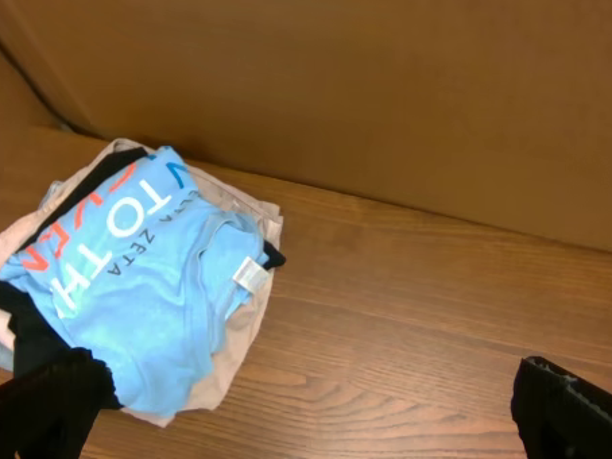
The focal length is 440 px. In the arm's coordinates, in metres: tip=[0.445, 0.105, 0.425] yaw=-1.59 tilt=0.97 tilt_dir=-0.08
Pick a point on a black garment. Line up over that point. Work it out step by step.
Black garment: pixel (3, 304)
Going straight down, the gripper lands at: (264, 441)
Error right in the picture ≈ -0.259 m
Error up in the picture ≈ 0.109 m
Picture right, in the arm's axes = (cos(yaw), sin(yaw)) = (cos(-1.59), sin(-1.59)) = (-0.019, -1.000)
Picture up, in the arm's axes = (-sin(yaw), cos(yaw)) = (1.000, -0.019)
Move = error right * picture right + error up * picture up = -0.259 * (-0.019, -1.000) + 0.109 * (1.000, -0.019) = (0.114, 0.257) m
Target = tip + move = (0.445, 0.105) + (0.114, 0.257) = (0.559, 0.362) m
Length of the move = sqrt(0.114^2 + 0.257^2) = 0.281 m
Lined up already (within 0.02 m)? 0.281 >= 0.02, so no
